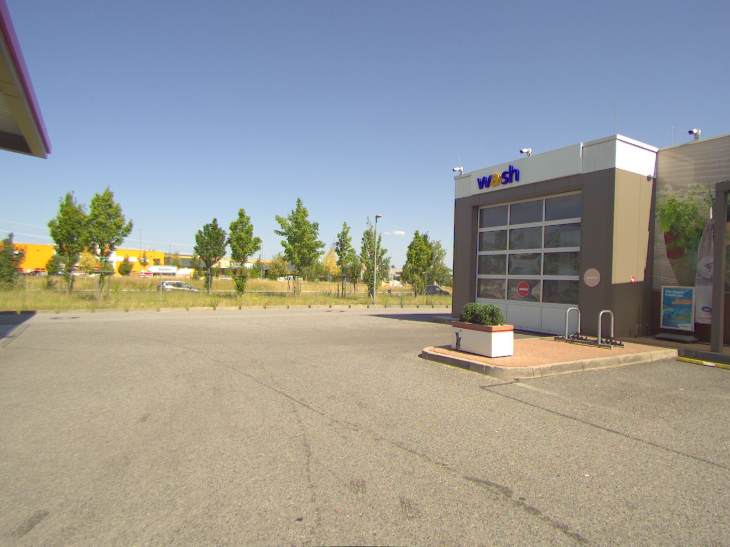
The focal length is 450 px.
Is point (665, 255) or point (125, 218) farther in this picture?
point (125, 218)

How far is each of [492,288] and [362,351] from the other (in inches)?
334

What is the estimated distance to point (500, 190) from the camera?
42.0ft

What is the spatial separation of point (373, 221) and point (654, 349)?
19311 millimetres

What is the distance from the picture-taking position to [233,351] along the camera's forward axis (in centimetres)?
815

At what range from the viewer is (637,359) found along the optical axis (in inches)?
307

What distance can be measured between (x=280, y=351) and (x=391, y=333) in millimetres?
3159

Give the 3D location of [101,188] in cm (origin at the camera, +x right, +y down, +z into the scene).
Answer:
(-1256, -392, 2130)

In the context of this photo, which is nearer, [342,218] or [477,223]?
[477,223]

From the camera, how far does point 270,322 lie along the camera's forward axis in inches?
504

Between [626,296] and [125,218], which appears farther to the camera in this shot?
[125,218]

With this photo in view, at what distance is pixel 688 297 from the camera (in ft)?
32.0

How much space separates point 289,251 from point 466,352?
2488 cm

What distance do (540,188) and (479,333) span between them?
19.1ft

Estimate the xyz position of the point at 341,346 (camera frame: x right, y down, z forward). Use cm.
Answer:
(-46, 136, 867)

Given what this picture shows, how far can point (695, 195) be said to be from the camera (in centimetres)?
1018

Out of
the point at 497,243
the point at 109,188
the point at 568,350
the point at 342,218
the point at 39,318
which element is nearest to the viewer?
the point at 568,350

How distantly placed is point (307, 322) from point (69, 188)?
20642mm

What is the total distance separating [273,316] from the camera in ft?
48.0

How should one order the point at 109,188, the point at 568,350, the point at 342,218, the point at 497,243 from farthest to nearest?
1. the point at 342,218
2. the point at 109,188
3. the point at 497,243
4. the point at 568,350

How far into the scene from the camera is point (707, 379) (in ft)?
21.7

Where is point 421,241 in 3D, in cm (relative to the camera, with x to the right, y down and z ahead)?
(438, -241, 3527)

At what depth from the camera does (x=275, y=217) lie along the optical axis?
29.7m
